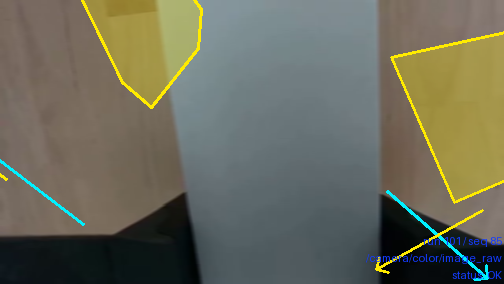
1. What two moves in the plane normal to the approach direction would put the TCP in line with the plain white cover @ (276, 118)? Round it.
left 1 cm / up 4 cm
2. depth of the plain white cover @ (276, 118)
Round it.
6 cm
